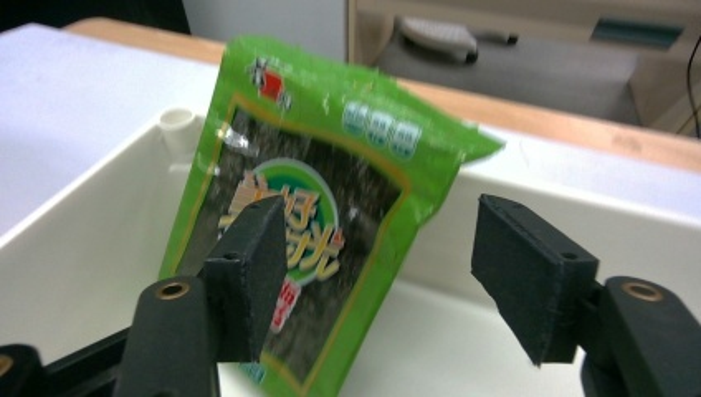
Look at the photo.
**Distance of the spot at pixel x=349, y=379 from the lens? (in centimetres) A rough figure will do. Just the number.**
17

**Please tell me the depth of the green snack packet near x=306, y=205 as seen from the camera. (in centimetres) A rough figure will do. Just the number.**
14

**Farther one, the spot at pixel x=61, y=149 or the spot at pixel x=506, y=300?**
spot at pixel x=61, y=149

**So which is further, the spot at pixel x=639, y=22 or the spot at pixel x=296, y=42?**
spot at pixel x=296, y=42

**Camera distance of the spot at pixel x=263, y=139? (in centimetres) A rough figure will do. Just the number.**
15

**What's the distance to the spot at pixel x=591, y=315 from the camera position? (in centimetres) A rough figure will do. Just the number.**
7

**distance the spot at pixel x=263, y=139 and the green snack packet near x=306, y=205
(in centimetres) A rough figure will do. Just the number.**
3

